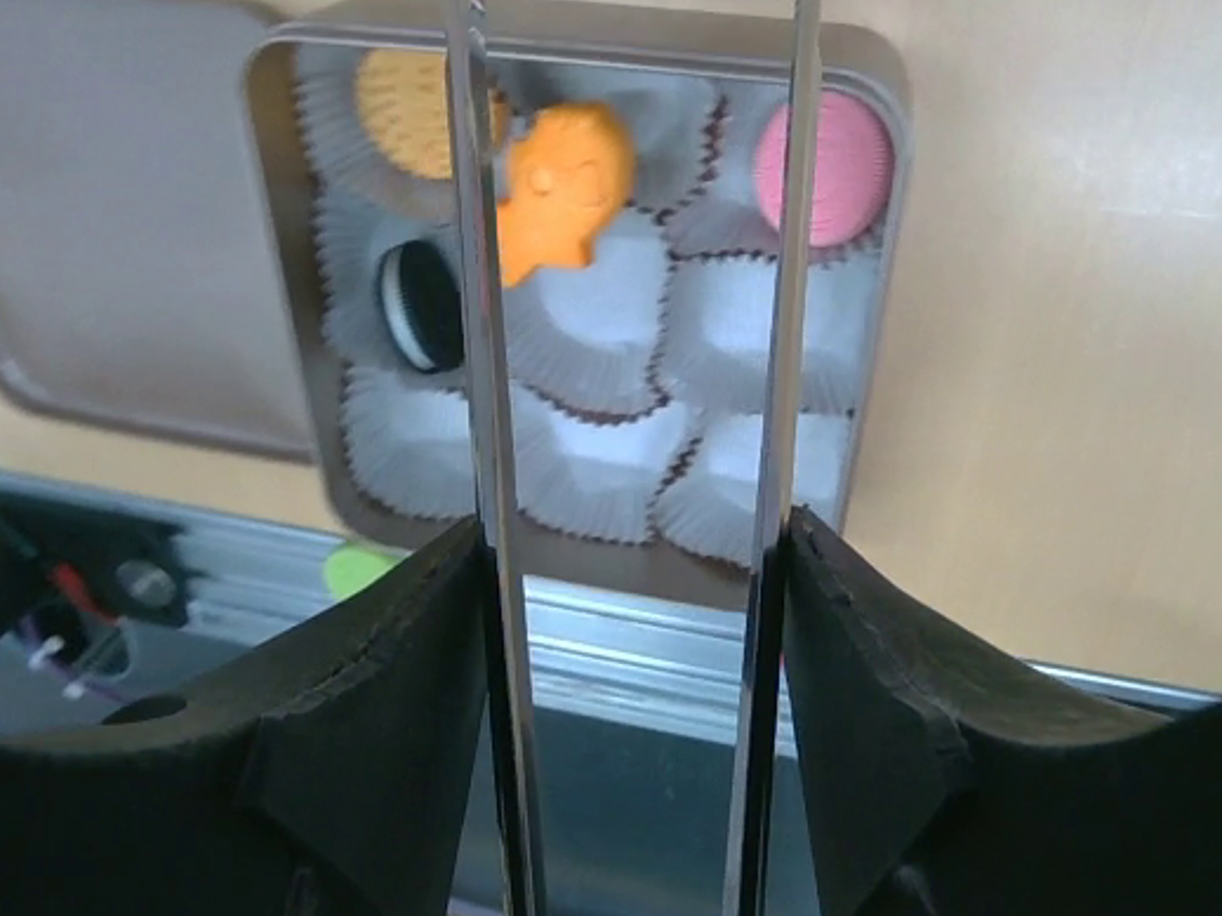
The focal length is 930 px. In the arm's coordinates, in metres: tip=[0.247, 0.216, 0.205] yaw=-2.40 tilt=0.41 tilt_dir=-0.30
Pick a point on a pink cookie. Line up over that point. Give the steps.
Pink cookie: at (851, 180)
Where the gripper would land: (763, 229)
Offset right in the image ≈ 0.025 m
Offset up in the image ≈ 0.017 m
Image right, in the arm's axes = (cos(yaw), sin(yaw)) = (cos(-2.40), sin(-2.40)) = (-0.737, -0.675)
Image up, in the arm's axes = (-sin(yaw), cos(yaw)) = (0.675, -0.737)
Move = offset right × image right + offset up × image up = 0.025 × (-0.737, -0.675) + 0.017 × (0.675, -0.737) = (-0.007, -0.029) m
Target = tip + move = (0.247, 0.216) + (-0.007, -0.029) = (0.240, 0.187) m
Length of the move = √((-0.007)² + (-0.029)²) = 0.030 m
Lined up already (within 0.02 m)? 0.030 ≥ 0.02, so no
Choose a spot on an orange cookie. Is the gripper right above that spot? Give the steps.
Orange cookie: at (401, 85)
Where the gripper would land: (763, 229)
Offset right in the image ≈ -0.116 m
Offset up in the image ≈ 0.037 m
Image right, in the arm's axes = (cos(yaw), sin(yaw)) = (cos(-2.40), sin(-2.40)) = (-0.737, -0.675)
Image up, in the arm's axes = (-sin(yaw), cos(yaw)) = (0.675, -0.737)
Move = offset right × image right + offset up × image up = -0.116 × (-0.737, -0.675) + 0.037 × (0.675, -0.737) = (0.110, 0.051) m
Target = tip + move = (0.247, 0.216) + (0.110, 0.051) = (0.357, 0.267) m
Length of the move = √(0.110² + 0.051²) = 0.121 m
Lined up (within 0.02 m)? 0.121 ≥ 0.02, so no
